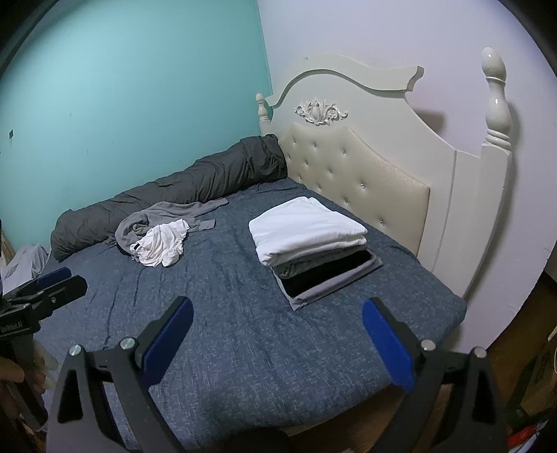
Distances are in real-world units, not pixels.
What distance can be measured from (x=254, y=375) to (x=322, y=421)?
6.69 inches

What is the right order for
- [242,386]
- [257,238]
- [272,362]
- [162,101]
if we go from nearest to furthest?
1. [242,386]
2. [272,362]
3. [257,238]
4. [162,101]

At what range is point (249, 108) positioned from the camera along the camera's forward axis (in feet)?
4.18

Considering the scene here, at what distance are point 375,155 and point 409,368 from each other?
0.63 metres

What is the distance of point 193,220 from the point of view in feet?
3.32

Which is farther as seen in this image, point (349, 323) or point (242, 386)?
point (349, 323)

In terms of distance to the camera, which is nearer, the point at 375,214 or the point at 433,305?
the point at 433,305

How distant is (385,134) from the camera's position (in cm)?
49.9

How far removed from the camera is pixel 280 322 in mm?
475

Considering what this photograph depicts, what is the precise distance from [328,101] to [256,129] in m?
0.84

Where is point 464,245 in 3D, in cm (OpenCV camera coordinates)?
(44.7, 1.0, 37.5)

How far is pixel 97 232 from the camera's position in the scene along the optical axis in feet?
3.21

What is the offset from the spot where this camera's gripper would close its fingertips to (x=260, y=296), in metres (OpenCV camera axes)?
(-0.052, 0.111, 0.432)

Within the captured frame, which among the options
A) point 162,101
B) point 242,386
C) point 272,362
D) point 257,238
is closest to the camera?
point 242,386

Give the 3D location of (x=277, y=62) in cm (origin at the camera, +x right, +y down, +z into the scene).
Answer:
(-1.2, -112.3, 101.3)

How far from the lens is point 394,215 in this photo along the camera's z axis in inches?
22.60

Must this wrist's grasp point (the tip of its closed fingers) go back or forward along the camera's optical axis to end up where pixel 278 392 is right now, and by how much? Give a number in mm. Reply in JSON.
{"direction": "forward", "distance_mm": 194}

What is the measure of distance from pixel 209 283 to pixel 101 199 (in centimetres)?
125.0

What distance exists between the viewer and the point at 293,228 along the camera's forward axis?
546 millimetres

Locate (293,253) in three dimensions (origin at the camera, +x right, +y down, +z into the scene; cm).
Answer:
(3.0, 2.6, 44.2)

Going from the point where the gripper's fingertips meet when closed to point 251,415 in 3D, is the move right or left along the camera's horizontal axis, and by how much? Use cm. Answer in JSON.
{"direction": "left", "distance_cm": 5.1}

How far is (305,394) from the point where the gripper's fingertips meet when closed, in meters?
0.30

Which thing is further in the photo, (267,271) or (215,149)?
(215,149)

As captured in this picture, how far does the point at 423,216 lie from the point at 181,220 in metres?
0.96

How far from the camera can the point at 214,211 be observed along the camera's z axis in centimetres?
109.7

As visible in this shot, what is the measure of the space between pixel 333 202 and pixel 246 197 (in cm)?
48.9

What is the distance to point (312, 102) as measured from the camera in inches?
29.09
